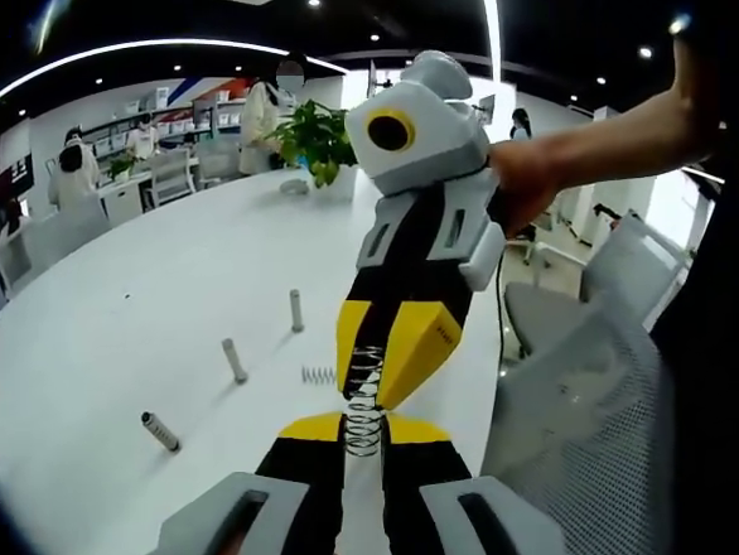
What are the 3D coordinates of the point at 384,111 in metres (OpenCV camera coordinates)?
(0.008, -0.087, 0.120)

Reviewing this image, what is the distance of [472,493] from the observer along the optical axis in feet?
0.151

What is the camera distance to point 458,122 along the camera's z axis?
0.115 meters

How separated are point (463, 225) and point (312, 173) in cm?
69.5

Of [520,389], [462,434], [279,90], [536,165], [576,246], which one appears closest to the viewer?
[536,165]

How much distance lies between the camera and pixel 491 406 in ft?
0.801

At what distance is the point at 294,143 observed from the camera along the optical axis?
71.1cm

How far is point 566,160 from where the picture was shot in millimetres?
161

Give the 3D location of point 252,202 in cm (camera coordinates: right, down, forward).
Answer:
(-39.0, -25.6, 81.2)

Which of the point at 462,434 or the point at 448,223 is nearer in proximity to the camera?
the point at 448,223

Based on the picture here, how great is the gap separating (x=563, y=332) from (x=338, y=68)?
664.6 cm

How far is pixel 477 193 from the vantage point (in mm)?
125

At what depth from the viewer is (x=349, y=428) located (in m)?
0.103

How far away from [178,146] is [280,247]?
518.3 centimetres

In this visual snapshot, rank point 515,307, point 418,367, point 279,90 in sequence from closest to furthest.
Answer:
point 418,367 < point 515,307 < point 279,90

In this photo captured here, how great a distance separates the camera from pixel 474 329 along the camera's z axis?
0.354m

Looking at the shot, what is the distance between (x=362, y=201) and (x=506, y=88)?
5286 millimetres

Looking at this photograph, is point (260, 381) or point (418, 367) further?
point (260, 381)

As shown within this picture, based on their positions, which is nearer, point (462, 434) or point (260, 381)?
point (462, 434)

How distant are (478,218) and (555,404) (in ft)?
0.731

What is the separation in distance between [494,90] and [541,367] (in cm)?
575.2

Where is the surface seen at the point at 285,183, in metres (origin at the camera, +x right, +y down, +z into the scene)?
(-0.313, -0.356, 0.926)

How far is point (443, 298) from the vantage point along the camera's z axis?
0.104 m
